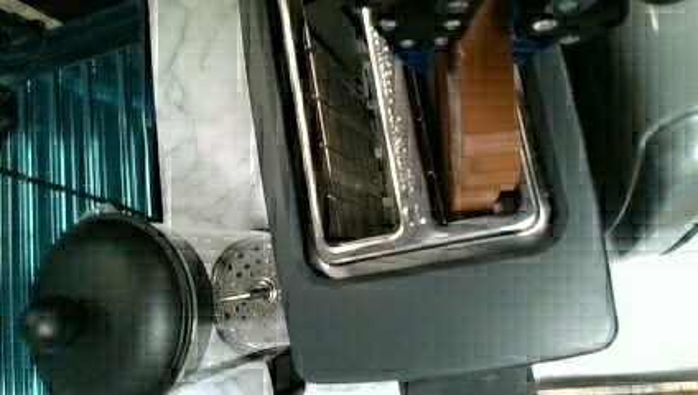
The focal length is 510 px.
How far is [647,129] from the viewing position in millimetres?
169

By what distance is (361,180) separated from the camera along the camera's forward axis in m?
0.275

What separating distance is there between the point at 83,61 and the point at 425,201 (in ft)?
1.557

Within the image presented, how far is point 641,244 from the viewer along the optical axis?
22.7cm

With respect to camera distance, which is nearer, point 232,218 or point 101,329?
point 101,329

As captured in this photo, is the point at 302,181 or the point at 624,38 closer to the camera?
the point at 624,38

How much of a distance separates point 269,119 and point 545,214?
123 millimetres

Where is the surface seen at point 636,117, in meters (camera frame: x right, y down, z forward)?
(0.095, -0.026, 0.174)

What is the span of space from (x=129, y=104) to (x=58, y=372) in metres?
0.334

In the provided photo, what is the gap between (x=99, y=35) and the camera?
1.727 ft

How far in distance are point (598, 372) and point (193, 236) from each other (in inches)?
10.73

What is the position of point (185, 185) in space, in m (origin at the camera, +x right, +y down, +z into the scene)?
(-0.157, -0.007, 0.464)

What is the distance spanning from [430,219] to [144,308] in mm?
134

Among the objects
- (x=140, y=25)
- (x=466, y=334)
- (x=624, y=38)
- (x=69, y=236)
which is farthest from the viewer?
(x=140, y=25)

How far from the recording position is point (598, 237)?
0.610 feet

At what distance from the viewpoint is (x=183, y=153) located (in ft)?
1.539

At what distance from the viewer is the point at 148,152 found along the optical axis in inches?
19.24

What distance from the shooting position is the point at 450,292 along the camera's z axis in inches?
7.86

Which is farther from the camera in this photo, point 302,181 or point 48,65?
point 48,65

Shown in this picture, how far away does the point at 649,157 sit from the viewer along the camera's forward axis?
0.567 feet

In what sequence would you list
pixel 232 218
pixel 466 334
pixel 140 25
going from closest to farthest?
pixel 466 334
pixel 232 218
pixel 140 25

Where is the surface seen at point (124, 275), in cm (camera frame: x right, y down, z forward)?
(-10.7, 3.8, 23.4)

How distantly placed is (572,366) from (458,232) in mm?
202
